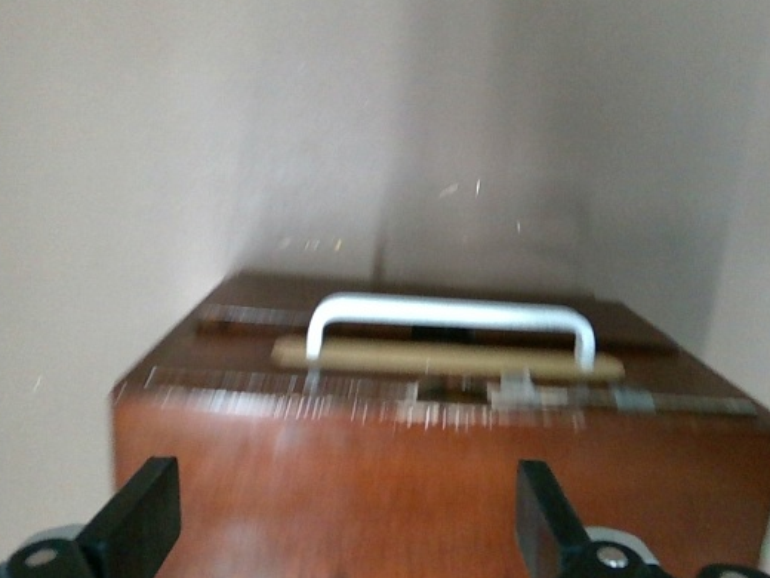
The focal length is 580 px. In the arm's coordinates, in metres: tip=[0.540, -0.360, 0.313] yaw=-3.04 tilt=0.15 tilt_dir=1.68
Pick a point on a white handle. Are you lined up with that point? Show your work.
White handle: at (345, 306)
Spot straight below the gripper: (366, 300)
Offset right in the image ≈ -0.011 m
Offset up in the image ≈ -0.003 m
Image right, in the arm's axes = (cos(yaw), sin(yaw)) = (cos(-3.04), sin(-3.04)) = (-0.995, -0.101)
Image up, in the arm's axes = (-sin(yaw), cos(yaw)) = (0.101, -0.995)
Move = offset right * image right + offset up * image up = -0.011 * (-0.995, -0.101) + (-0.003) * (0.101, -0.995) = (0.011, 0.004) m
New position = tip + move = (0.540, -0.360) + (0.011, 0.004) = (0.551, -0.356) m
Distance to move = sqrt(0.011^2 + 0.004^2) = 0.012 m
Lined up (within 0.02 m)? 0.012 < 0.02, so yes
